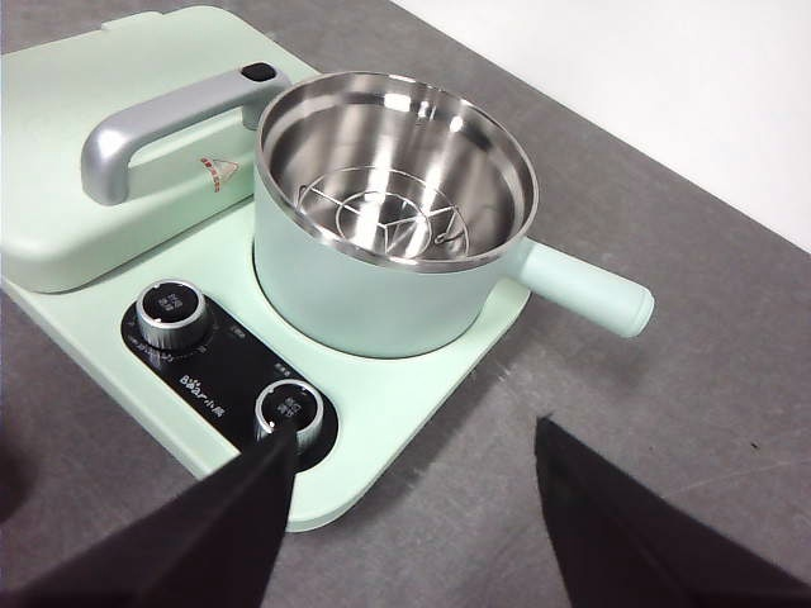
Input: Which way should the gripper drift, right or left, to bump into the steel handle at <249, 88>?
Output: Left.
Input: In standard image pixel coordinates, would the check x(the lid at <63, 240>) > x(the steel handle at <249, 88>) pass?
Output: No.
